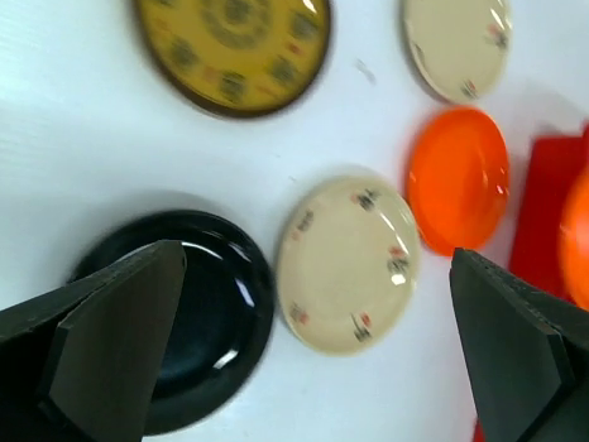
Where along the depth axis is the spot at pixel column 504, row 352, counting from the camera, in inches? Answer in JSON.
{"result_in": 3.9}

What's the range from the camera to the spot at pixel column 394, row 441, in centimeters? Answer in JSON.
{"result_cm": 49.4}

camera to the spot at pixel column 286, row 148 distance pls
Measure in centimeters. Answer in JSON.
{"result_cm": 38.1}

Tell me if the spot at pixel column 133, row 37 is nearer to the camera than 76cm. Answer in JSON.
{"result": true}

